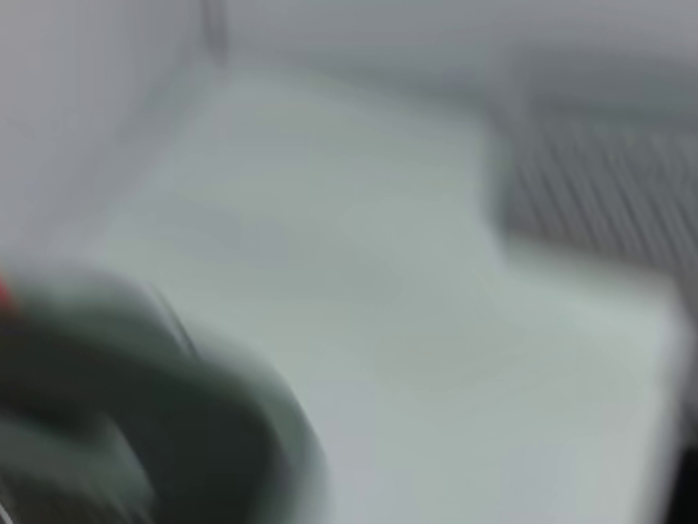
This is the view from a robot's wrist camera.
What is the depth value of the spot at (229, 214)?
30.2in.
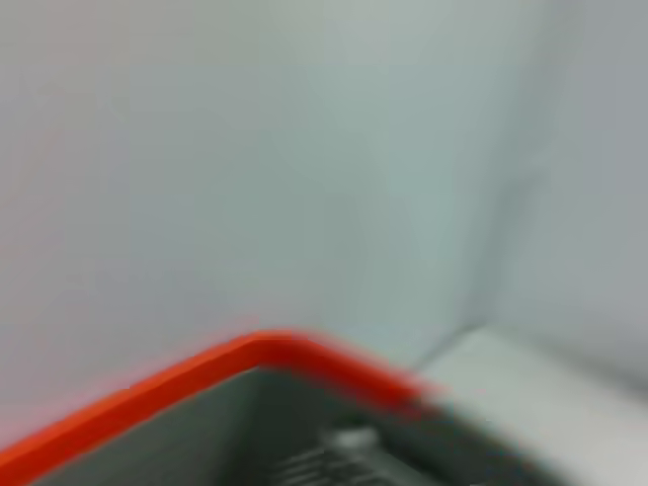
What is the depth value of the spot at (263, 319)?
18.4in.
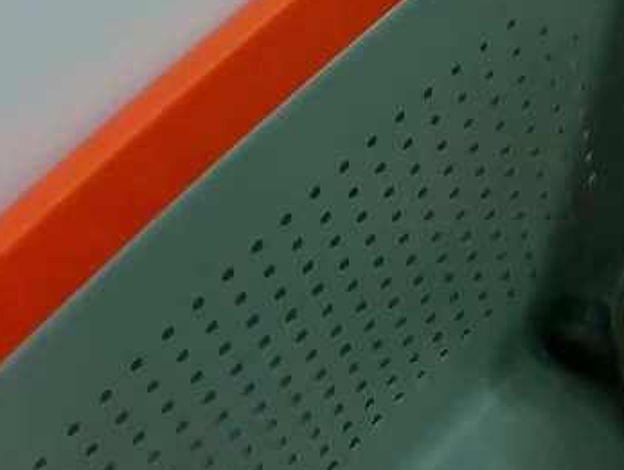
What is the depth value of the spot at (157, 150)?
8.9in.
